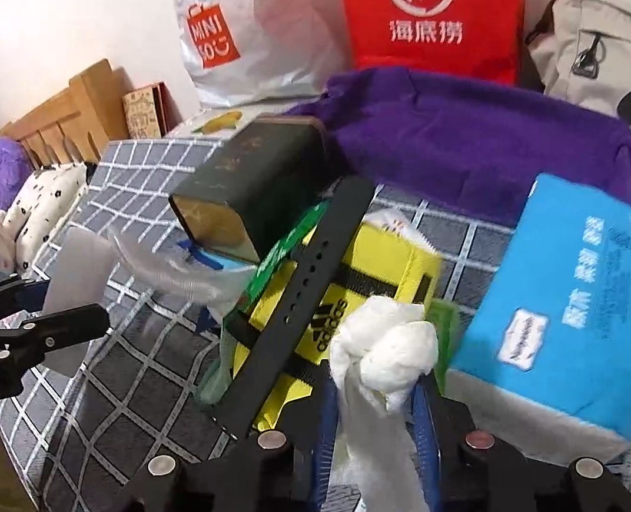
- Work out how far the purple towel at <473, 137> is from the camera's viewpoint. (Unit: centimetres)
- About 33.3 cm from the camera.
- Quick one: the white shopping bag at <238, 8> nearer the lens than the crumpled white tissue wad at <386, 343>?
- nope
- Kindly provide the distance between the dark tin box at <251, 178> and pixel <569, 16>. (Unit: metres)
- My estimate is 0.410 m.
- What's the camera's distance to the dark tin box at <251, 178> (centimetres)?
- I'd estimate 24.9 cm.
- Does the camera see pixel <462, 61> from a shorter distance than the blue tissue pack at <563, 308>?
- nope
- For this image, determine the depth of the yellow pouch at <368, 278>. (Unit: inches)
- It's roughly 6.2 in from the lens.
